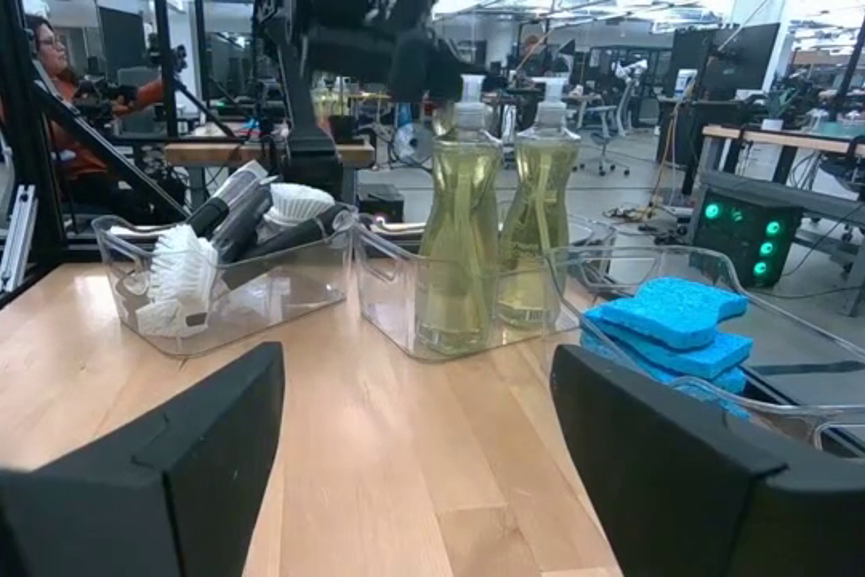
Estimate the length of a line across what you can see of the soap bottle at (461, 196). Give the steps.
Real size: about 26.7 cm
Edges: (451, 355), (470, 75)
Size in pixels = sqrt((470 - 451)^2 + (355 - 75)^2) = 281 px
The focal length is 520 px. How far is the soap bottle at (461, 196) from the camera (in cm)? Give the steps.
Depth = focal length * real size / size in pixels = 520 * 26.7 / 281 = 49.4 cm
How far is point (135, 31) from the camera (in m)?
2.382
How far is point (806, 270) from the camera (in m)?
2.970
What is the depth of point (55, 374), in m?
0.471
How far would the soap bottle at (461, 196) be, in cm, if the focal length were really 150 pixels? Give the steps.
Depth = focal length * real size / size in pixels = 150 * 26.7 / 281 = 14.3 cm
